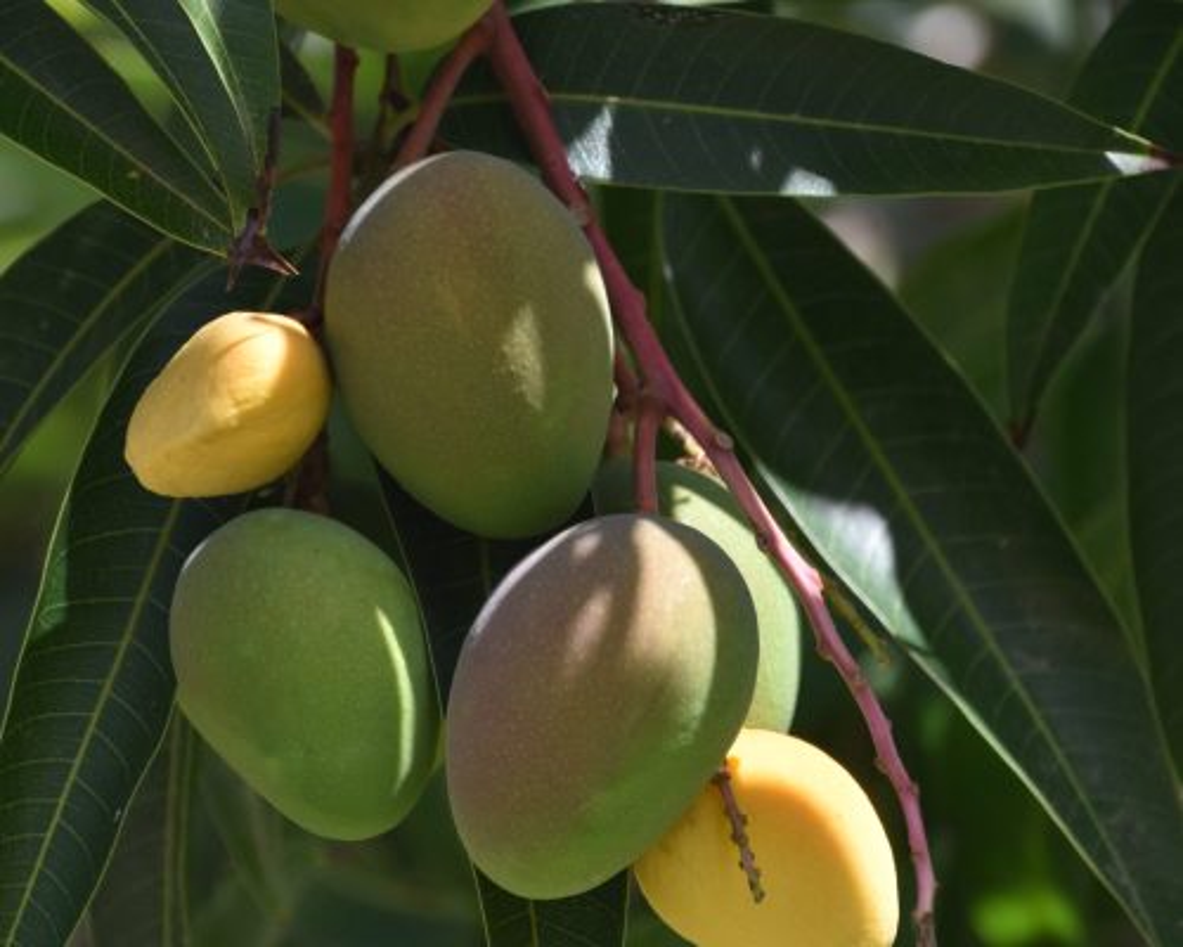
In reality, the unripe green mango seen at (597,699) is 6.9 centimetres wide.
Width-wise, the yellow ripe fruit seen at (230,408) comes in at 4.2 centimetres.
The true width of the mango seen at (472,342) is 7.1 centimetres.
